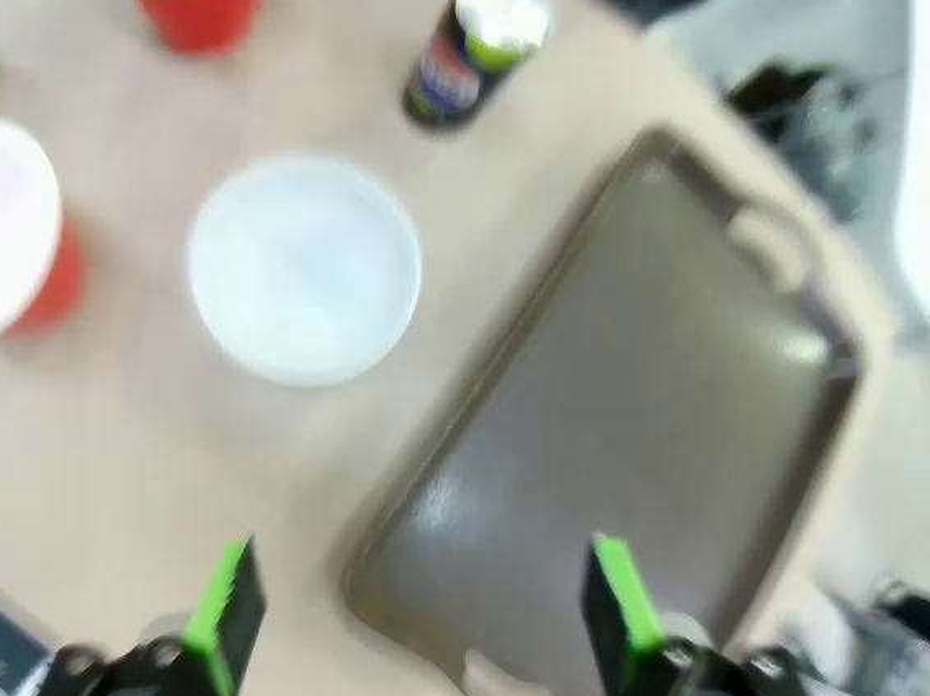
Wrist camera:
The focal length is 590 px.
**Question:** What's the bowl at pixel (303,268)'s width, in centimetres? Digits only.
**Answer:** 13.4

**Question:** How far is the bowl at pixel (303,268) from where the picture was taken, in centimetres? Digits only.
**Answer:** 33.0

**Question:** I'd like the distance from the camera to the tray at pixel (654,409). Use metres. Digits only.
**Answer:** 0.378

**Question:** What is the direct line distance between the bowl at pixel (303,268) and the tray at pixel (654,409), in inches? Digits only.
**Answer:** 9.6

